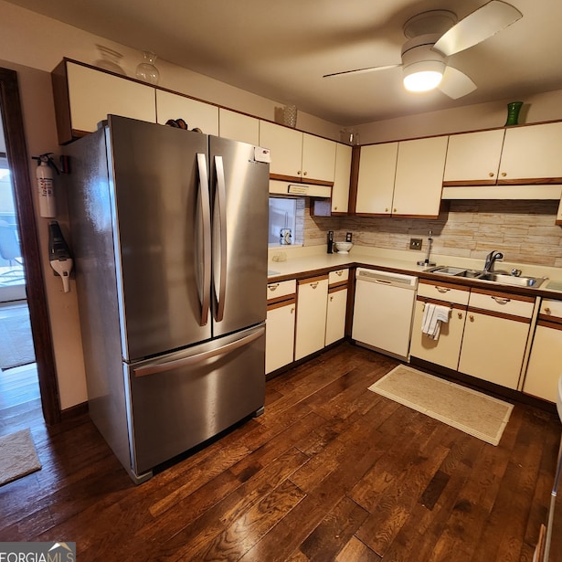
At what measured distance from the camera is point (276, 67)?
2242mm

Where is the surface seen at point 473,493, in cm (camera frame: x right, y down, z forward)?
(102, 112, 168)

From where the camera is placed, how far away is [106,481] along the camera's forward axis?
1683 millimetres

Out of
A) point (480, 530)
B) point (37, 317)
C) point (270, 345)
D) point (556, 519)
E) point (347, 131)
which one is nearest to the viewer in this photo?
point (556, 519)

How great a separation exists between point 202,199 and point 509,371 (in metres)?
2.62

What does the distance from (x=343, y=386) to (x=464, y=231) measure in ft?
6.23

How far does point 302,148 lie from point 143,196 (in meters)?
1.84

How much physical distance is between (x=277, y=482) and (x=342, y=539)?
418mm

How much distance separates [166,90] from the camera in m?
1.90

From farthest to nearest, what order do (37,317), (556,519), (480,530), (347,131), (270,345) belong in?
1. (347,131)
2. (270,345)
3. (37,317)
4. (480,530)
5. (556,519)

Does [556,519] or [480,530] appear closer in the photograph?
[556,519]

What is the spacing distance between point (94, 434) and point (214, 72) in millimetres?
2668

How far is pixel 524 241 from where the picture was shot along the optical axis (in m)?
2.75

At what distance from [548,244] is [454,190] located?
2.84 ft

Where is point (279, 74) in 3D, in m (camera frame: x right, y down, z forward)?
(-0.01, -1.56, 2.37)

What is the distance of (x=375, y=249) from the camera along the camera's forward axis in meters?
3.75

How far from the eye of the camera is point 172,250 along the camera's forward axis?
1536 millimetres

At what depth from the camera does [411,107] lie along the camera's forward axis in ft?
9.98

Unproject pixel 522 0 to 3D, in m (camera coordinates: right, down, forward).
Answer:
(1.12, -1.30, 1.45)

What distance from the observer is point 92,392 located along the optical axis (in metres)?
2.04

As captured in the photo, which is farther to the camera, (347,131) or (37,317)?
(347,131)

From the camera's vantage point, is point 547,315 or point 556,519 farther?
point 547,315

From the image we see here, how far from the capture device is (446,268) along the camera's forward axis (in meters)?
3.10
